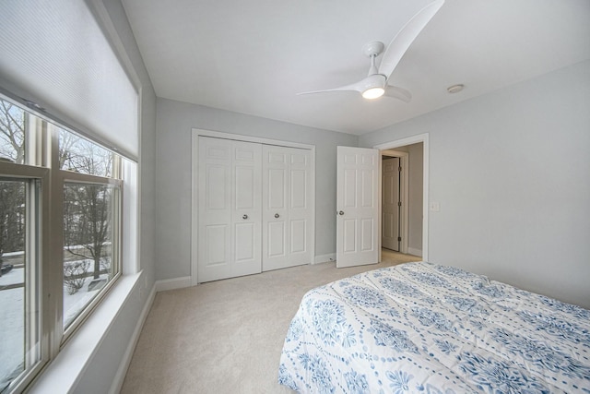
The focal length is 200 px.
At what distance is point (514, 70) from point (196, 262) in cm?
400

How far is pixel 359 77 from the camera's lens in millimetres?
2045

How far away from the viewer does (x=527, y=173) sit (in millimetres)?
2068

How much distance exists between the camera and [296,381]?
1198 mm

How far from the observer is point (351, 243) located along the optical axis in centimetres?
349

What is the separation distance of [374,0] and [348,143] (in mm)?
2751

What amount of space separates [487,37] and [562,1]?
34 centimetres

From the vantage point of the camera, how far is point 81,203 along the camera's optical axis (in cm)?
108

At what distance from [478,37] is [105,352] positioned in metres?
3.10

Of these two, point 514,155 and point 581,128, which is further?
point 514,155

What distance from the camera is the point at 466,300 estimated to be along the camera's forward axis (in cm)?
121

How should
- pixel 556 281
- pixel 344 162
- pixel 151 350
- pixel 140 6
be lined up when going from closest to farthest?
pixel 140 6, pixel 151 350, pixel 556 281, pixel 344 162

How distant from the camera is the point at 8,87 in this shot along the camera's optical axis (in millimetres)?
565

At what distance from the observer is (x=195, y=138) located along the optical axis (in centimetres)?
268

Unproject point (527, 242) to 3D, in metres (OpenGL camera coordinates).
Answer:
(2.35, -0.46, -2.07)

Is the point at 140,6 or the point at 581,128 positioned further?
the point at 581,128

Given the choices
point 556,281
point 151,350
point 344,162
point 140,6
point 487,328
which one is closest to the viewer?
point 487,328

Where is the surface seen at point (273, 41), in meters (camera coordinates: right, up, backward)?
(-0.17, 1.20, -1.58)

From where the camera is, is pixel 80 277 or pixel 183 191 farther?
pixel 183 191

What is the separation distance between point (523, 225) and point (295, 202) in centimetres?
269

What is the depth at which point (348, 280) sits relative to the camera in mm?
1509

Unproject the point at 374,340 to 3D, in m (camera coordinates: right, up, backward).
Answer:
(0.35, -0.62, -0.89)

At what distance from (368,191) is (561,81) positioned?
7.52 feet
